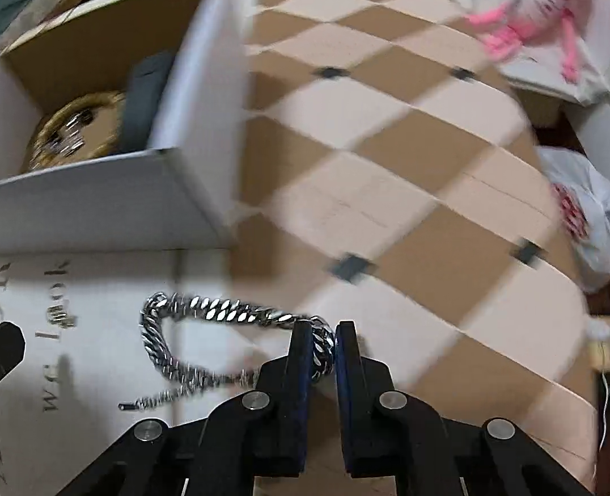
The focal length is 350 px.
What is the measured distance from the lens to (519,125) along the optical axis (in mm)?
164

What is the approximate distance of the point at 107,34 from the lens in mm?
153

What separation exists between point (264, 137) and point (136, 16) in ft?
0.346

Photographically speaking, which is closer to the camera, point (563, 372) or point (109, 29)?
point (563, 372)

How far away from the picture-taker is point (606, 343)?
40.2cm

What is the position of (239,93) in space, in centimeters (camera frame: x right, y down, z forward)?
(-3.5, -8.0, 16.8)

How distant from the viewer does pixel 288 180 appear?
0.160m

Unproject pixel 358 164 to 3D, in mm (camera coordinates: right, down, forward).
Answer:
(25, -39, 161)

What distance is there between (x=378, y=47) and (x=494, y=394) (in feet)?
0.672

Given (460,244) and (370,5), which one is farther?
(370,5)

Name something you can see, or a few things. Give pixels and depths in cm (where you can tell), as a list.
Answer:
- silver curb-link chain (212,311)
- white plastic bag (587,209): 40.6 cm
- pink plush toy (536,10): 47.1 cm

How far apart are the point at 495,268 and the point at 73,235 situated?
190 mm

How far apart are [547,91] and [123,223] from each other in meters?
0.723

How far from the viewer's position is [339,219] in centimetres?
15.1

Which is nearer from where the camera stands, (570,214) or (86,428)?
(86,428)

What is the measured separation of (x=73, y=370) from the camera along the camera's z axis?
132 millimetres

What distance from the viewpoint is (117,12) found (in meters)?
0.141

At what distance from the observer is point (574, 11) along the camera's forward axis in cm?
42.7
